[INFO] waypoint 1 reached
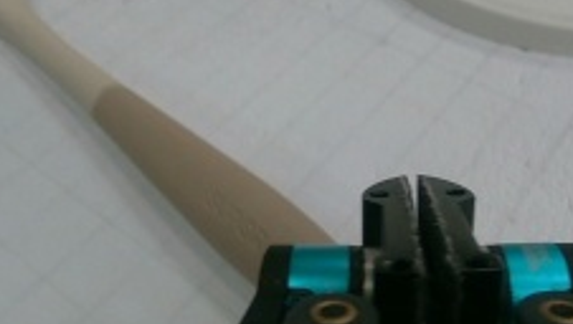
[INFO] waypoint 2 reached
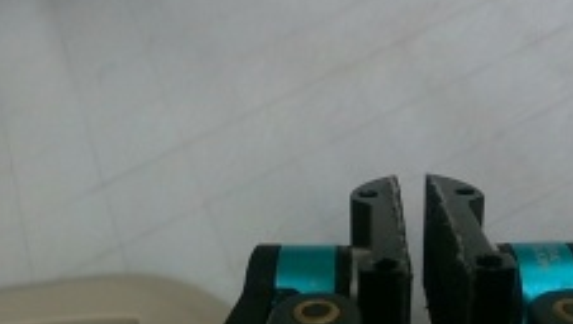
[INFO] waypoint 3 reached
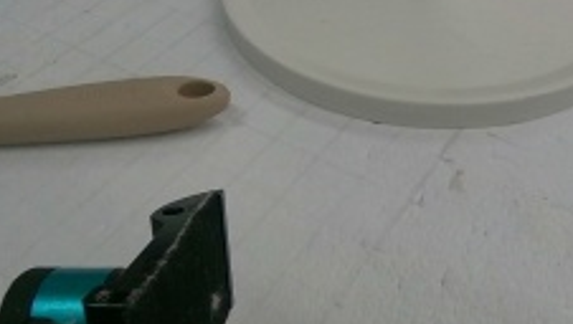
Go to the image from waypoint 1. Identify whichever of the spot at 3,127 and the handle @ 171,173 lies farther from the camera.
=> spot at 3,127
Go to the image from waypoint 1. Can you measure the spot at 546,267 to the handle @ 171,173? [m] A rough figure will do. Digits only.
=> 0.12
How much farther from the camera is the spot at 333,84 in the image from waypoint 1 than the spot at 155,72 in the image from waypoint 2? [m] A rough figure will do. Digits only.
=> 0.03
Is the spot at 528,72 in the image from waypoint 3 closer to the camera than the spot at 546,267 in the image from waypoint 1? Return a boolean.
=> false
